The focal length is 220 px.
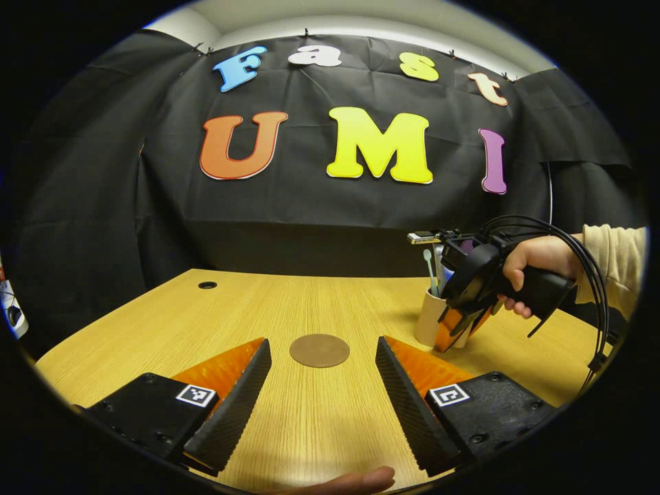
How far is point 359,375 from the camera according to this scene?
233 mm

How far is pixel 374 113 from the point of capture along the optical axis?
604 mm

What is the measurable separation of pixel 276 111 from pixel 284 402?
838mm

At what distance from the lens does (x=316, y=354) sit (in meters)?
0.28

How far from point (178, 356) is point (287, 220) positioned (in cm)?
50.2

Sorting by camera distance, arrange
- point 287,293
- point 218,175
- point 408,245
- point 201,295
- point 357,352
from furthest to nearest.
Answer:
point 408,245 → point 218,175 → point 287,293 → point 201,295 → point 357,352

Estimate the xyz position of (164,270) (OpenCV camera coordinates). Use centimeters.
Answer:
(-54.8, 8.5, 56.6)

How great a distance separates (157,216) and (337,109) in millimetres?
715

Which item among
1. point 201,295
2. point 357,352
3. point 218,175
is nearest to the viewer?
point 357,352

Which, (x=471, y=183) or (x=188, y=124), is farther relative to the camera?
(x=471, y=183)

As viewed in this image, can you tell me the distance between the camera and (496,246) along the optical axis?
0.610 ft

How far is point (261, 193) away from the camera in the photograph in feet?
2.00

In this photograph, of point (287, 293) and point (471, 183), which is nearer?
point (287, 293)

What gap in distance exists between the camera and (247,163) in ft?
1.94

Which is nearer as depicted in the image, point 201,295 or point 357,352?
point 357,352

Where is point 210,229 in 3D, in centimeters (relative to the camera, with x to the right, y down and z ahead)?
(-36.6, -6.2, 59.1)

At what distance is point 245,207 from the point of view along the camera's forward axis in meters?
0.60

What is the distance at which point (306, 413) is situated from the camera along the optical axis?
0.534 ft

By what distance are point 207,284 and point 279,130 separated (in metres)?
0.57

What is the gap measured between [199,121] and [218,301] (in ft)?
2.23

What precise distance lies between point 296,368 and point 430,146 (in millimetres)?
799

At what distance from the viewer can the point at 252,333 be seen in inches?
12.47

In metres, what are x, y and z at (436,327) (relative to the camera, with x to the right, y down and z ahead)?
(0.170, 0.145, 0.296)
